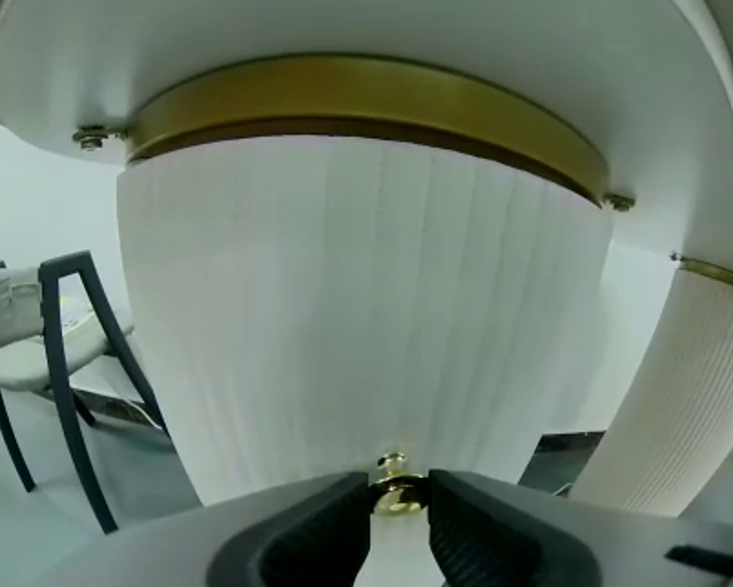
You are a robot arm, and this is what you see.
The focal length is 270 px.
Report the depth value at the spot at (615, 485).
37.5 centimetres, roughly.

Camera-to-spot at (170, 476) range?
Looks like 63.6 centimetres.

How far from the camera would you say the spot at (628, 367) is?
The camera is 59.8 centimetres from the spot at (628, 367).

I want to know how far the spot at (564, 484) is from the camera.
Looks like 58.8 centimetres.

